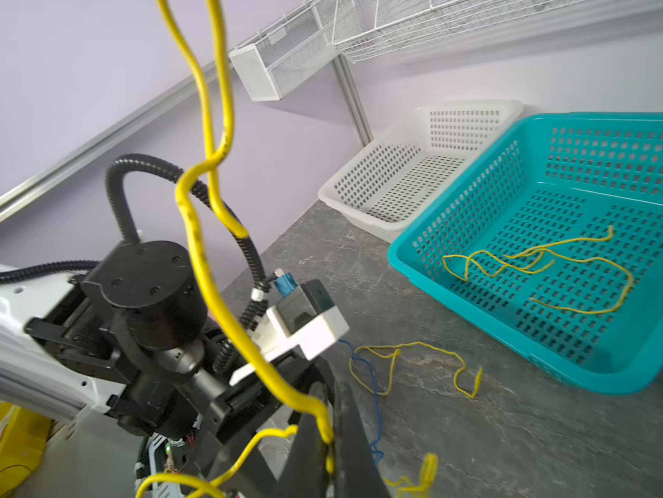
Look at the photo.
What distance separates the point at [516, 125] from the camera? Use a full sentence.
The camera sees the point at [516, 125] at a depth of 17.9 in.
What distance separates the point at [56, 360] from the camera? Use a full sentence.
The camera sees the point at [56, 360] at a depth of 9.1 in.
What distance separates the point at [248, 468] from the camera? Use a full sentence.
The camera sees the point at [248, 468] at a depth of 6.5 in.
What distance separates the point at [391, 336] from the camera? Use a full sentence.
The camera sees the point at [391, 336] at a depth of 16.9 in.
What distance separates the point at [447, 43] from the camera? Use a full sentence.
The camera sees the point at [447, 43] at a depth of 21.9 in.
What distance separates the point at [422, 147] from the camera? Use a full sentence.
The camera sees the point at [422, 147] at a depth of 27.7 in.
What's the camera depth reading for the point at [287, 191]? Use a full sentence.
In camera coordinates, the point at [287, 191] has a depth of 31.4 in.
